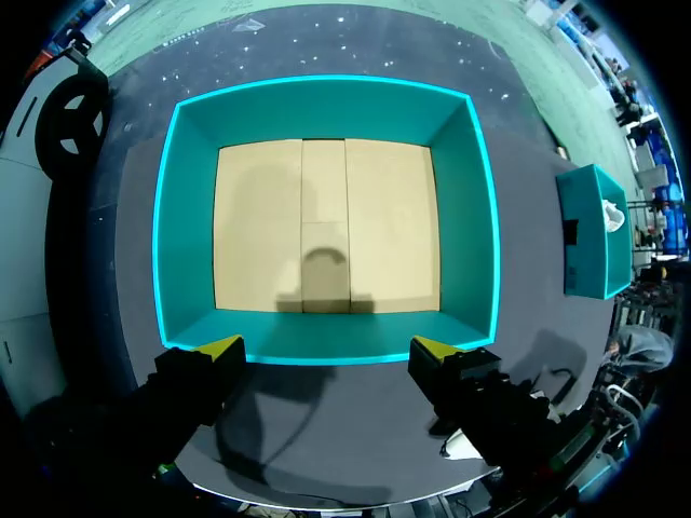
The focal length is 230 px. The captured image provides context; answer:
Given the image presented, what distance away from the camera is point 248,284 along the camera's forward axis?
32.3 centimetres

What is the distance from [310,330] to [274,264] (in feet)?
0.381

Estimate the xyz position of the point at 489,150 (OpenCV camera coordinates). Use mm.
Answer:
(294, -210, 336)

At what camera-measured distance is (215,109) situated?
0.215 m

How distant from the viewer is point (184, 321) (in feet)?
0.754

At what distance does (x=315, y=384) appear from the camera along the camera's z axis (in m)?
0.332

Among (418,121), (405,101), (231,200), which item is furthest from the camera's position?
(231,200)

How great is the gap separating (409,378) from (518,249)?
0.318m

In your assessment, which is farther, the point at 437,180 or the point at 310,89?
the point at 437,180

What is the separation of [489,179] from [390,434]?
453 millimetres

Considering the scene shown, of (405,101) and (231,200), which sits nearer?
(405,101)

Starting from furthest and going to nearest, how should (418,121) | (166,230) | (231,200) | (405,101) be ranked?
(231,200)
(418,121)
(405,101)
(166,230)

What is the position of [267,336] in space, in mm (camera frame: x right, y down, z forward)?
(-79, 87, 237)

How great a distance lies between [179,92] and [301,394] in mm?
658

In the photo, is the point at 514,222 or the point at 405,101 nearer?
the point at 405,101

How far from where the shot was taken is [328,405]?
333 millimetres

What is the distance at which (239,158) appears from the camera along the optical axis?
1.043 ft

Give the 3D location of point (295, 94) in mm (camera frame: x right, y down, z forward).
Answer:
(-50, -193, 215)

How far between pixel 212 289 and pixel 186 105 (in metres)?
0.271

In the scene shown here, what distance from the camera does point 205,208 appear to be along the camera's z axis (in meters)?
0.295

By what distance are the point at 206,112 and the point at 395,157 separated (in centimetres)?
28.5

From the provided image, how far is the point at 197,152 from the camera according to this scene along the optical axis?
251 mm

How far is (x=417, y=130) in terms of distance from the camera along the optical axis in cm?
28.6
